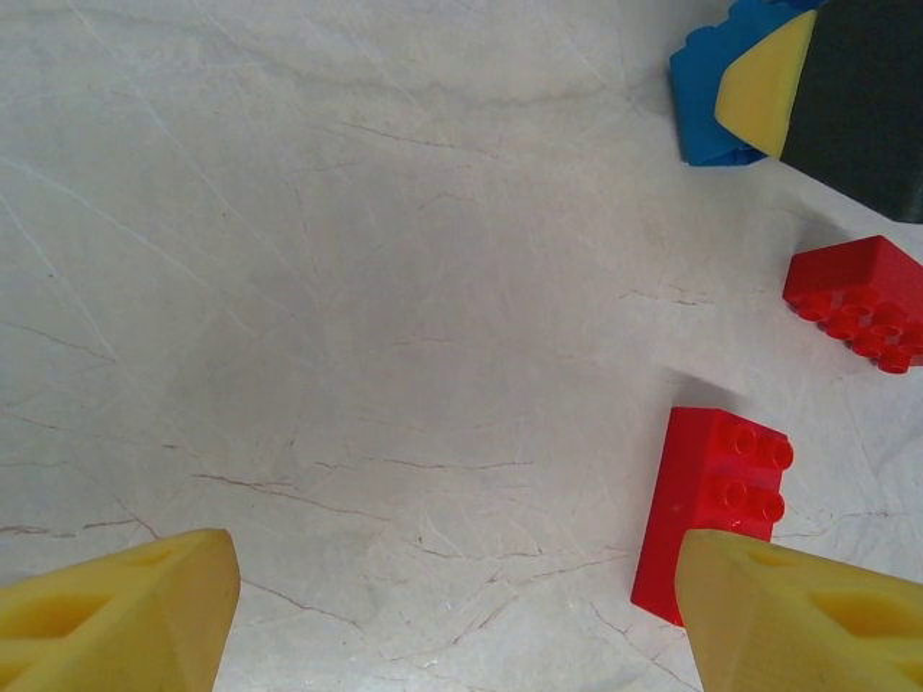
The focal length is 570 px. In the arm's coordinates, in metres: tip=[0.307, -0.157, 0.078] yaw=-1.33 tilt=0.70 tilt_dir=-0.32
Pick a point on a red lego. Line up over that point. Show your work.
Red lego: at (723, 464)
Spot straight below the gripper: (363, 510)
Error right in the picture ≈ 0.103 m
Error up in the picture ≈ 0.009 m
Picture right, in the arm's axes = (cos(yaw), sin(yaw)) = (cos(-1.33), sin(-1.33)) = (0.238, -0.971)
Picture up, in the arm's axes = (-sin(yaw), cos(yaw)) = (0.971, 0.238)
Move = error right × picture right + error up × picture up = 0.103 × (0.238, -0.971) + 0.009 × (0.971, 0.238) = (0.033, -0.098) m
New position = tip + move = (0.307, -0.157) + (0.033, -0.098) = (0.340, -0.255) m
Distance to move = √(0.033² + (-0.098)²) = 0.103 m
Lined up to begin with (within 0.02 m)? 0.103 ≥ 0.02, so no
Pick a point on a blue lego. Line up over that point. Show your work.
Blue lego: at (713, 46)
Spot straight below the gripper: (363, 510)
Error right in the picture ≈ 0.106 m
Error up in the picture ≈ 0.142 m
Picture right, in the arm's axes = (cos(yaw), sin(yaw)) = (cos(-1.33), sin(-1.33)) = (0.238, -0.971)
Picture up, in the arm's axes = (-sin(yaw), cos(yaw)) = (0.971, 0.238)
Move = error right × picture right + error up × picture up = 0.106 × (0.238, -0.971) + 0.142 × (0.971, 0.238) = (0.163, -0.069) m
New position = tip + move = (0.307, -0.157) + (0.163, -0.069) = (0.470, -0.226) m
Distance to move = √(0.163² + (-0.069)²) = 0.177 m
Lined up to begin with (within 0.02 m)? 0.177 ≥ 0.02, so no
